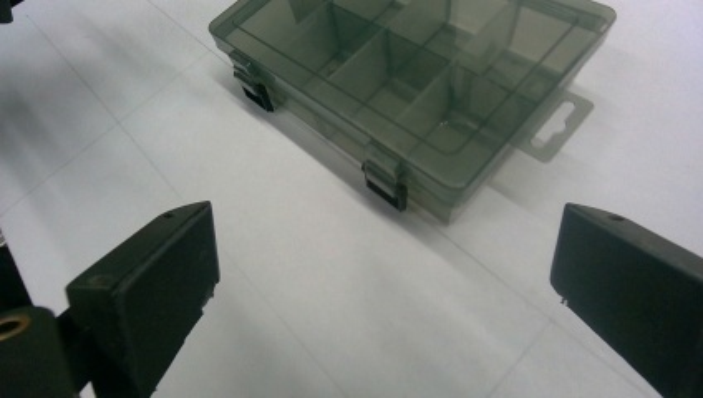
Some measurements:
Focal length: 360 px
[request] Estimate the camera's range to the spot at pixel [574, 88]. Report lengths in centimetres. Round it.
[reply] roughly 22 centimetres
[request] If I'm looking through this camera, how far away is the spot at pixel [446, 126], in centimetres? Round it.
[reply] roughly 22 centimetres
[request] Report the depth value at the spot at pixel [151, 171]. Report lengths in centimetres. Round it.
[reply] roughly 25 centimetres
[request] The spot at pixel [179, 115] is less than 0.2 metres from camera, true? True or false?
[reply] false
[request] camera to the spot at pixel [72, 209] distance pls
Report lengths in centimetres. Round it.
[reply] roughly 25 centimetres
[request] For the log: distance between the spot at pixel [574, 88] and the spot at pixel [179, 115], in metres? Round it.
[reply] roughly 0.27 metres
